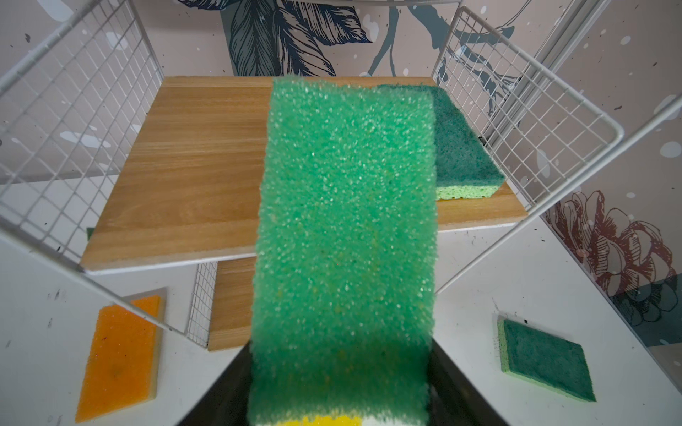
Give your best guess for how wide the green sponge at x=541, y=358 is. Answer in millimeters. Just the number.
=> 76
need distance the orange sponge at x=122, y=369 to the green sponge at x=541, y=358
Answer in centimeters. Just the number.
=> 55.6
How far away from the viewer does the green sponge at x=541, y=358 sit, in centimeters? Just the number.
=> 34.6
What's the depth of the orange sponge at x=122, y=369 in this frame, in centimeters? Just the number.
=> 28.6
